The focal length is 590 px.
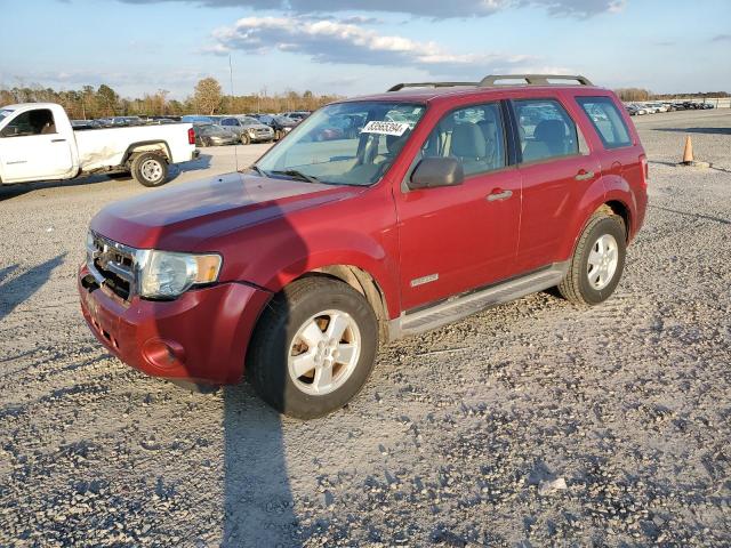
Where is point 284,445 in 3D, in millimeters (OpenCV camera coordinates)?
(-442, 944, 3266)

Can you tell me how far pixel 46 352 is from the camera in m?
4.53

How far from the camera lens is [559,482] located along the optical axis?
284cm

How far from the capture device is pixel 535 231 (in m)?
4.55

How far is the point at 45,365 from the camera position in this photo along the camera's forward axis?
4.29m

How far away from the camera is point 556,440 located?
322 cm

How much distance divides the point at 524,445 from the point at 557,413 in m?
0.44

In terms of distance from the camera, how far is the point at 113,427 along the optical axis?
11.4 feet

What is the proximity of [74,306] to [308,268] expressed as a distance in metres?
3.30

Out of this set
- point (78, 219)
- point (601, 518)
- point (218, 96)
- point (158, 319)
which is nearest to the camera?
point (601, 518)

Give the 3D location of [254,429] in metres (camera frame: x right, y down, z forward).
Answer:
(-0.64, 0.90, 3.43)

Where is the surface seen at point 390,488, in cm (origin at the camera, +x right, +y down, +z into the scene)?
(12, 104, 288)

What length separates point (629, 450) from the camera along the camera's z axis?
10.2ft

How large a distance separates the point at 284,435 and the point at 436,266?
57.3 inches

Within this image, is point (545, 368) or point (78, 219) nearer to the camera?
point (545, 368)

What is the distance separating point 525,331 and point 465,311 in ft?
2.74

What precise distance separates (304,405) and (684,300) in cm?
377

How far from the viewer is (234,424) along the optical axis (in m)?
3.50

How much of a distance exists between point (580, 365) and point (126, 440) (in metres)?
2.96

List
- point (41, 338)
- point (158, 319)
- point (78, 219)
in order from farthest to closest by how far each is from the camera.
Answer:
1. point (78, 219)
2. point (41, 338)
3. point (158, 319)

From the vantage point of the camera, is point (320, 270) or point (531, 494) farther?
point (320, 270)

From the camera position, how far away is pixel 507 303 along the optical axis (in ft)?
16.3
